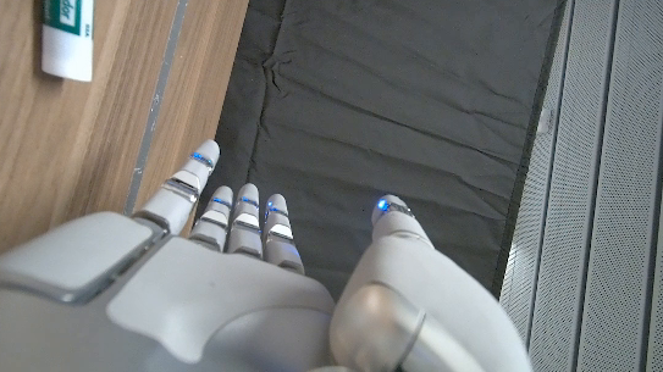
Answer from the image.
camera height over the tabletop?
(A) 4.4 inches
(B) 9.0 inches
A
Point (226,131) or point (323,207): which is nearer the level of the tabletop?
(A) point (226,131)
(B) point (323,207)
A
